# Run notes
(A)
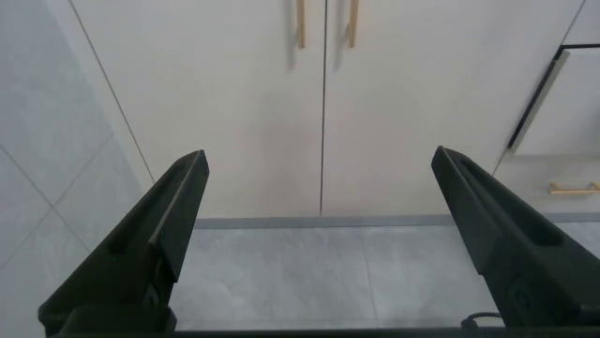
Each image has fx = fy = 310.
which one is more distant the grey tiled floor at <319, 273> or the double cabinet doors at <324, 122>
The grey tiled floor.
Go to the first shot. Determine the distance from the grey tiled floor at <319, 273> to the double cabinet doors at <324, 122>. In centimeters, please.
Approximately 43.0 centimeters.
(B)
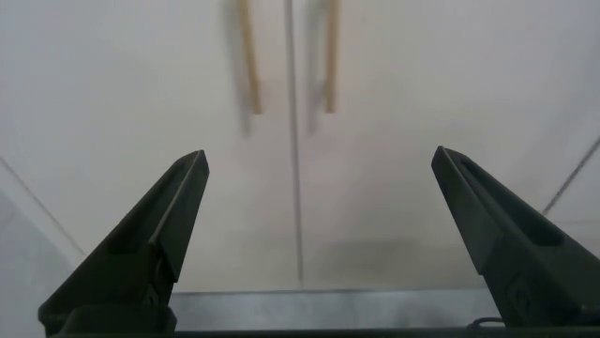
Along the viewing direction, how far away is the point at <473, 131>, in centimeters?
Approximately 38.6 centimeters.
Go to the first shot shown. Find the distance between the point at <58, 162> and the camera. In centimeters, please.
Approximately 47.9 centimeters.
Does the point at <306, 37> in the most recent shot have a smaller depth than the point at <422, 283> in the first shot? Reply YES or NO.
YES.
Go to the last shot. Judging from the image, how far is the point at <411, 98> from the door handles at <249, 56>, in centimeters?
Approximately 18.8 centimeters.
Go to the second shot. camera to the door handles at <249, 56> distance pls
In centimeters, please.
Approximately 29.3 centimeters.
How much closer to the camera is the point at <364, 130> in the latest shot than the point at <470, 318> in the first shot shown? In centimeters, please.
35.8 centimeters.
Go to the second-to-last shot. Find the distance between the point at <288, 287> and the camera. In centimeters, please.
Approximately 81.7 centimeters.
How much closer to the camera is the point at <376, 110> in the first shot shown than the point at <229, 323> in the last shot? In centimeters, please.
12.5 centimeters.
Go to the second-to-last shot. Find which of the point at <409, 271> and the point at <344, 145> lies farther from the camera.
The point at <409, 271>.
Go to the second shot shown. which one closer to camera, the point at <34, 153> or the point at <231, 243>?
The point at <34, 153>.
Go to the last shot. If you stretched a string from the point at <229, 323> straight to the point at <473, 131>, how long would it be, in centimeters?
Approximately 66.3 centimeters.
